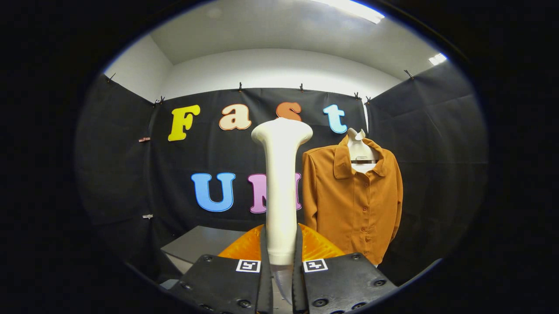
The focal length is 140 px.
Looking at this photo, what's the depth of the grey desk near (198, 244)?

approximately 40.4cm

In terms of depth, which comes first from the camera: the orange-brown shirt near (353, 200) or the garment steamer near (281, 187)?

the garment steamer

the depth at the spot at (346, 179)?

approximately 43.5cm

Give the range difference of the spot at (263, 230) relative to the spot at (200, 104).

approximately -73.9cm

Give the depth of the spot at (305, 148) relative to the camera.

approximately 99.1cm

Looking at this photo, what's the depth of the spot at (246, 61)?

approximately 104.6cm

